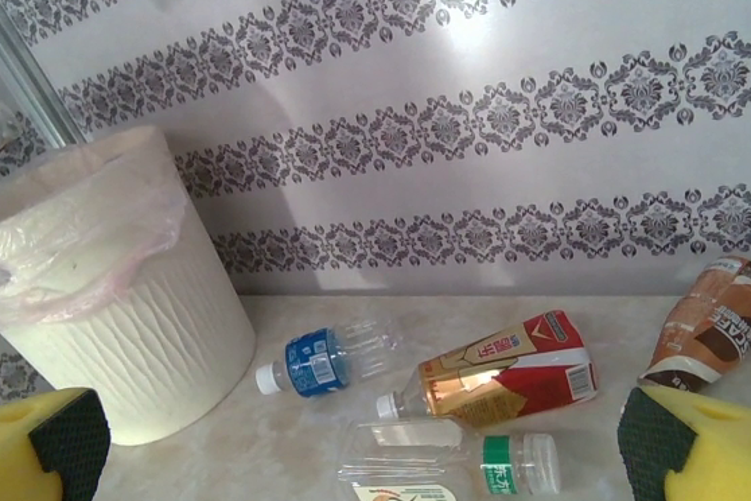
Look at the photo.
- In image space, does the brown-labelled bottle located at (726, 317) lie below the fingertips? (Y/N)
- N.
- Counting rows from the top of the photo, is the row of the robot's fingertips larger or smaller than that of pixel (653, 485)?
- The row number is smaller for the robot's fingertips.
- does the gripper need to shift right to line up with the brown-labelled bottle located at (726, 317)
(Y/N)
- Y.
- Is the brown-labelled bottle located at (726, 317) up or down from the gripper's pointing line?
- In the end effector's frame, pointing straight at the brown-labelled bottle located at (726, 317) requires the gripper to move down.
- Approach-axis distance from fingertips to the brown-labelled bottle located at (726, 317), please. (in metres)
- The along-axis distance from the fingertips to the brown-labelled bottle located at (726, 317) works out to 0.257 m.
